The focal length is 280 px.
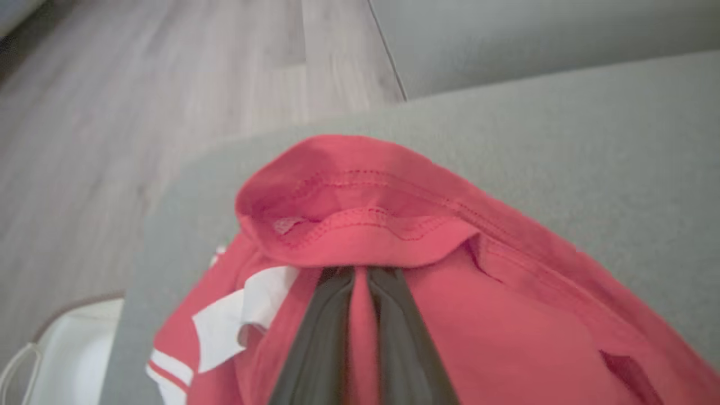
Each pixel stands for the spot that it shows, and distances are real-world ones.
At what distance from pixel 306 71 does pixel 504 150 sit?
85.2cm

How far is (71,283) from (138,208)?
0.754ft

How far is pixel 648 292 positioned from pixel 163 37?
159.0cm

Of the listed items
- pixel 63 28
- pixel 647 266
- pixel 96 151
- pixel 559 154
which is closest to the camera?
pixel 647 266

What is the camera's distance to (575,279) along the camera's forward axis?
0.430 ft

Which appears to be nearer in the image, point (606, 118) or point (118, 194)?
point (606, 118)

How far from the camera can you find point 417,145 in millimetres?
213

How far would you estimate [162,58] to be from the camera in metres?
1.037

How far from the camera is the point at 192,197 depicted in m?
0.230

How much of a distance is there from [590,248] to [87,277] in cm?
92.8

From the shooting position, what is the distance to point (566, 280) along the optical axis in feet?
0.419

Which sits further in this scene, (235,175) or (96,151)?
(96,151)

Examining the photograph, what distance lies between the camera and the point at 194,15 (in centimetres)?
117.6

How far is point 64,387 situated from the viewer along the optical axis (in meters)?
0.410

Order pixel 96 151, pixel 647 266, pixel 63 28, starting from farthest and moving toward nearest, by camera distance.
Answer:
pixel 63 28, pixel 96 151, pixel 647 266

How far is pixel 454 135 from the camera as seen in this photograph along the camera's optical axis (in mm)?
212

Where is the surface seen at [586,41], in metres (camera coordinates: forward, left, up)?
(0.395, -0.342, 0.263)

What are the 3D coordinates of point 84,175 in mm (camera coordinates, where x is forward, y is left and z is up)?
(784, 823, 117)

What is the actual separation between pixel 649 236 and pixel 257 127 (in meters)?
0.824

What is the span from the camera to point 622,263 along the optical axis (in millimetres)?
148

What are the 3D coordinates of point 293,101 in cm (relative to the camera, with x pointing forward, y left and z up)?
(82.3, 20.1, 34.2)

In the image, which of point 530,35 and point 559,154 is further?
point 530,35

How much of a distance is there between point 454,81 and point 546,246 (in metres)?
0.407
